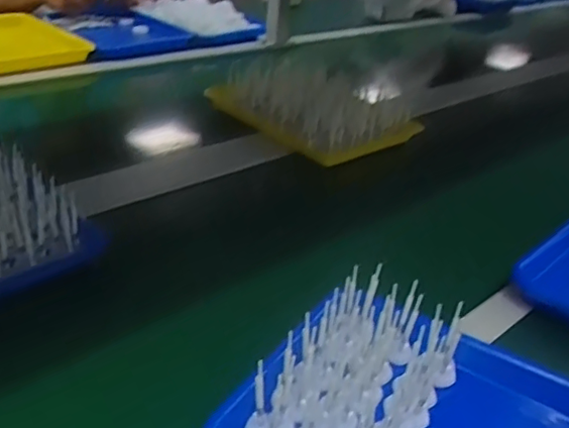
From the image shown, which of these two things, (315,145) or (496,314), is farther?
(315,145)

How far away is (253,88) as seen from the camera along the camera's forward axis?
3.357 feet

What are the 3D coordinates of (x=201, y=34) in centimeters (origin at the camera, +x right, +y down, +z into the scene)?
(-18.8, -40.5, 135.5)

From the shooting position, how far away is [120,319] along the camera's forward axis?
1198 mm

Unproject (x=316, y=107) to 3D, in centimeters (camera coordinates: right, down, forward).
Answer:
(5.0, -16.7, 93.9)

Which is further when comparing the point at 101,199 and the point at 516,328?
the point at 101,199

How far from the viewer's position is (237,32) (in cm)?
137.5

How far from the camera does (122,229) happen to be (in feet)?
3.81

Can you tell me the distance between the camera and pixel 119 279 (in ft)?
3.88

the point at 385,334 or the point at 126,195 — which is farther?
the point at 126,195

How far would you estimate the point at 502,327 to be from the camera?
29.02 inches

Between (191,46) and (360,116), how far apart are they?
1.953 feet

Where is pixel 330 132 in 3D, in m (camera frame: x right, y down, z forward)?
(0.070, -0.124, 0.915)

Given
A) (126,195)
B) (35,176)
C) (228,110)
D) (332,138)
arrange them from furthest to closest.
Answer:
(126,195), (228,110), (332,138), (35,176)

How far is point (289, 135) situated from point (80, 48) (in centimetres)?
54.9

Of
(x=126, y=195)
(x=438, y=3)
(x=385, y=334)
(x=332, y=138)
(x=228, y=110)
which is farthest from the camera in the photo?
(x=438, y=3)

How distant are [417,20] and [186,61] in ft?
2.52

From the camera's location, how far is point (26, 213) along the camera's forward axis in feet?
2.09

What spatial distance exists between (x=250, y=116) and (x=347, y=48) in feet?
3.09

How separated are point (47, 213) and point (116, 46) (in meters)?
0.85

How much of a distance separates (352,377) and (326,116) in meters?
0.49

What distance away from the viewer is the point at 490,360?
0.56 metres

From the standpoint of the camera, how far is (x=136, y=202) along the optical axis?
1.12 metres
